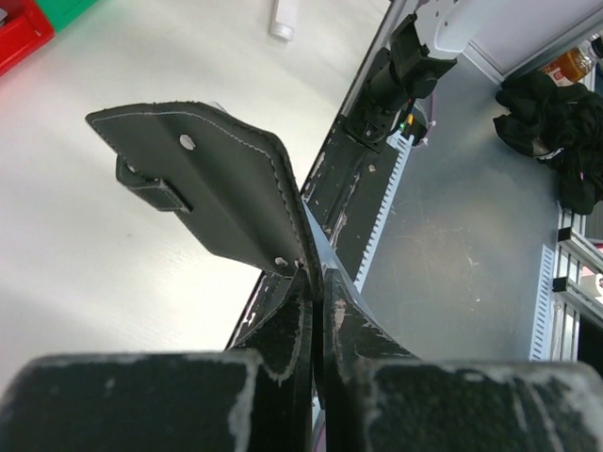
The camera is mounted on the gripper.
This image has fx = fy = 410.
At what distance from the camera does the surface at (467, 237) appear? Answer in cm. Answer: 65.3
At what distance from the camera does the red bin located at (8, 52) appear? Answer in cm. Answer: 39.1
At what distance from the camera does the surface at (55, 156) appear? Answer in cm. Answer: 41.3
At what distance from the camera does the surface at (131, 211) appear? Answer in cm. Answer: 43.2
